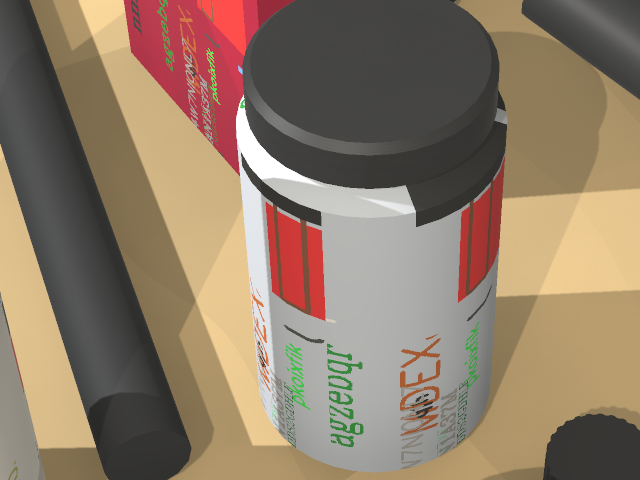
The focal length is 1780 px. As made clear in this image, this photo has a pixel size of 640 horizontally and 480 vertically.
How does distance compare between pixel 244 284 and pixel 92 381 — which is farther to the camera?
pixel 244 284

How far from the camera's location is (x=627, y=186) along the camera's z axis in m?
0.577

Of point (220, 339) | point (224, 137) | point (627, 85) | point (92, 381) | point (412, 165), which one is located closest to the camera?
point (412, 165)

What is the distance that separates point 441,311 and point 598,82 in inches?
7.31

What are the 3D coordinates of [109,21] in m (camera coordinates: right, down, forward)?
(-0.076, -0.079, 0.641)

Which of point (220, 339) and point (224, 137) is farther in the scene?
point (224, 137)

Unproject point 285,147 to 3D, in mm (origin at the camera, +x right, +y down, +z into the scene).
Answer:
(-8, -22, 418)

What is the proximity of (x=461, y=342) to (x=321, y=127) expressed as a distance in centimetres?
8.5

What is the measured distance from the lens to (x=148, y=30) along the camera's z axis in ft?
1.973

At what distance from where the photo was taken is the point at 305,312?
0.453m

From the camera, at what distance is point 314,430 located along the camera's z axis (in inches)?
19.27

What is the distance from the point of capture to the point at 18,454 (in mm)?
437

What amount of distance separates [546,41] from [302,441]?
199 millimetres

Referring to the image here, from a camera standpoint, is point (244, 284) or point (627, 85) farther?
point (244, 284)

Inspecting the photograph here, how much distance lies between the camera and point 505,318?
1.773ft

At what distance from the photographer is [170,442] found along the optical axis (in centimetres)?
49.0

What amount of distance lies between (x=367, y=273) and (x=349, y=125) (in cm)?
4.1

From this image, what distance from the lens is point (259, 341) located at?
1.602 feet

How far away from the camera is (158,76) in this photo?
2.011ft

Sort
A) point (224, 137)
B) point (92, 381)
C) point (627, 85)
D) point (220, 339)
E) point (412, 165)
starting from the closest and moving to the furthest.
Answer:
point (412, 165), point (627, 85), point (92, 381), point (220, 339), point (224, 137)

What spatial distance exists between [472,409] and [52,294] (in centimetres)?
13.0

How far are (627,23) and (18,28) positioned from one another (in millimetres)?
236

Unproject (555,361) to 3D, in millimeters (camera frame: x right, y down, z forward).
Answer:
(70, 36, 529)
